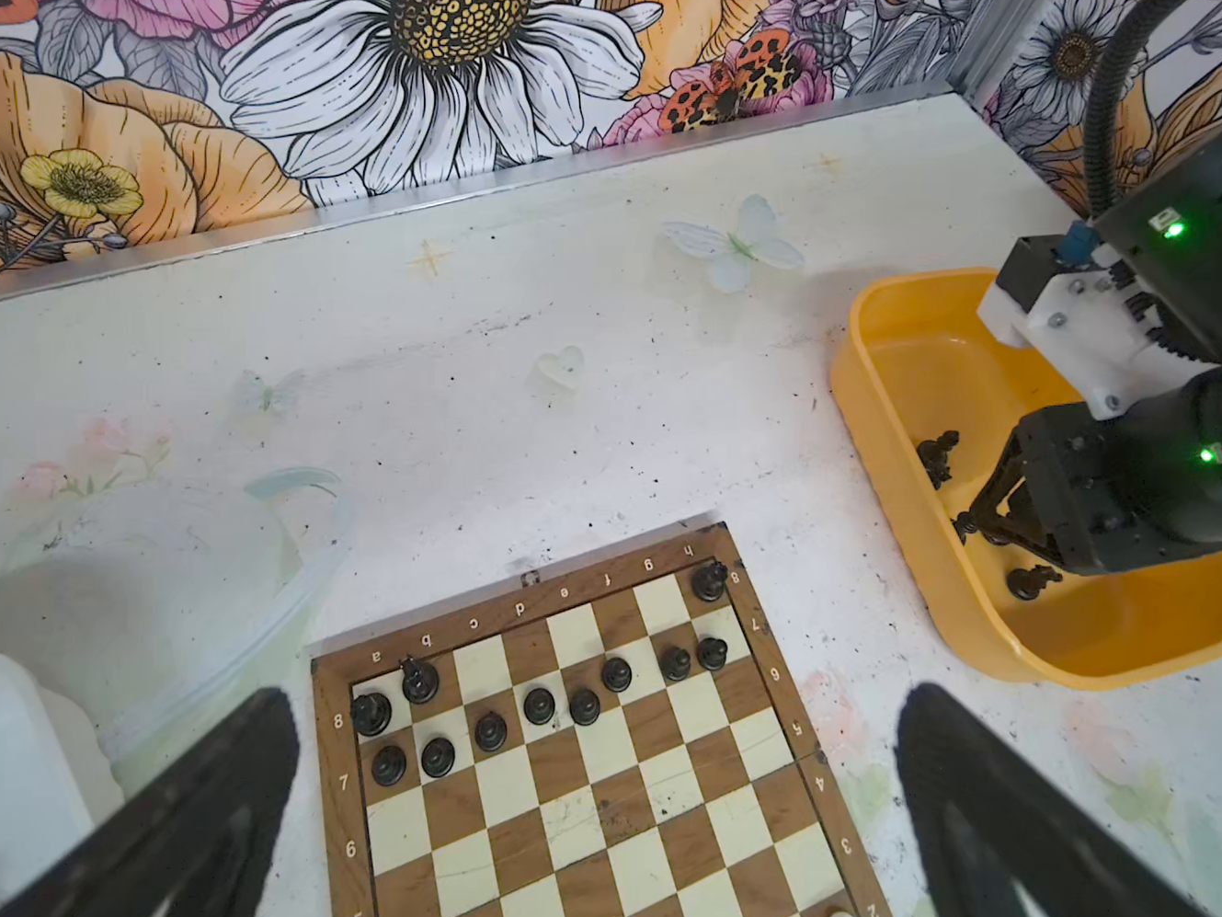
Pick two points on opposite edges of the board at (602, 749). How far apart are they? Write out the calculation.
Real size ≈ 24.5 cm
Edges: (320, 772), (812, 733)
Size in the image = sqrt((812 - 320)^2 + (772 - 733)^2) = 494 px
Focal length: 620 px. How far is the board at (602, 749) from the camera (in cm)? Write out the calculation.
Distance = focal length * real size / size in the image = 620 * 24.5 / 494 = 30.7 cm
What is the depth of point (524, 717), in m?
0.315
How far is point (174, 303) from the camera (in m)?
0.440
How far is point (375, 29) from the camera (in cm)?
43.0
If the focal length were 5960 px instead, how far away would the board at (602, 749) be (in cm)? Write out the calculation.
Distance = focal length * real size / size in the image = 5960 * 24.5 / 494 = 295.6 cm
